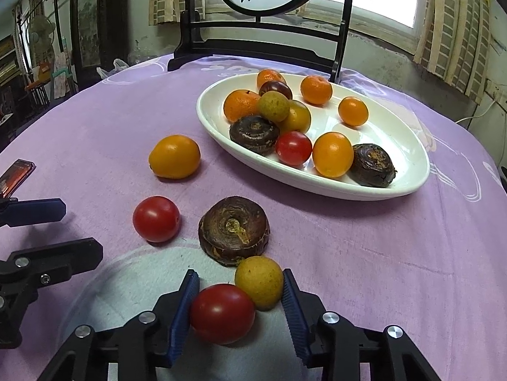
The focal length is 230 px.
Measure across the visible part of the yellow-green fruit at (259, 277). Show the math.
Physical size ≈ 2.8 cm
Edge pixels: (243, 259), (279, 300)
Size in pixels = √((279 − 243)² + (300 − 259)²) = 55 px
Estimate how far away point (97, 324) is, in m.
0.105
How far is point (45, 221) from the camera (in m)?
0.128
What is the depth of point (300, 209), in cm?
16.2
